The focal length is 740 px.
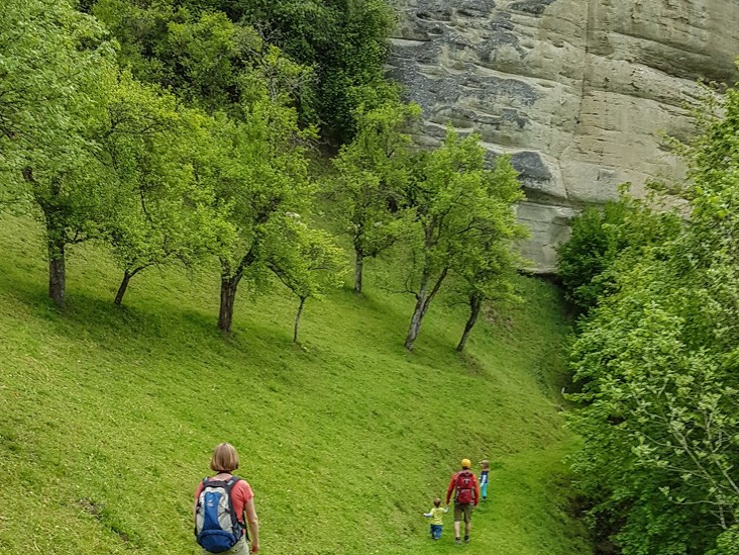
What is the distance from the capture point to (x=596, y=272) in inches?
2203

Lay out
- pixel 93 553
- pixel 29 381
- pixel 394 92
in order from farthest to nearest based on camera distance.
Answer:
1. pixel 394 92
2. pixel 29 381
3. pixel 93 553

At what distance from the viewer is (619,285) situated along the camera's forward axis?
1310 inches

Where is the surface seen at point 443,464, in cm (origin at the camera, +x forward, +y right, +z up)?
(3059, 306, -772)

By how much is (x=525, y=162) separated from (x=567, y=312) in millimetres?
12112

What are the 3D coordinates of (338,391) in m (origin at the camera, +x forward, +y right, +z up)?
(31.91, -1.34, -4.94)

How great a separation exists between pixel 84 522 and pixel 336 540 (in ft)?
26.2

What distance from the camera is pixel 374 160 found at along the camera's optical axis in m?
47.4

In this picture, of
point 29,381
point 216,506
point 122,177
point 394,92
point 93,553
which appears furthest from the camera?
point 394,92

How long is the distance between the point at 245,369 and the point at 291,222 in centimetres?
649

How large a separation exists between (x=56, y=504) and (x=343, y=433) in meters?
14.9

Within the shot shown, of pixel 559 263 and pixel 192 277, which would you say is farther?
pixel 559 263

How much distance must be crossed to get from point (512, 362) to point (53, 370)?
33.9 metres

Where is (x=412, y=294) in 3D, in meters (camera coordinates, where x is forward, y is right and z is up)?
(48.85, 2.81, -1.14)

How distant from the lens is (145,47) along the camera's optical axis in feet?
153

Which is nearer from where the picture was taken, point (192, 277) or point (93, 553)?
point (93, 553)

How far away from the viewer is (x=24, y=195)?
54.5ft

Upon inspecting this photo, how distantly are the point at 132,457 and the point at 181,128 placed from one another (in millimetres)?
14293

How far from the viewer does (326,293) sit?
1725 inches

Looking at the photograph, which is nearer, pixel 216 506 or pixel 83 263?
pixel 216 506

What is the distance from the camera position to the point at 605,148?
6094 cm

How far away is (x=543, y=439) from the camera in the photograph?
129 ft

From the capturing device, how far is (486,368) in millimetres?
45178
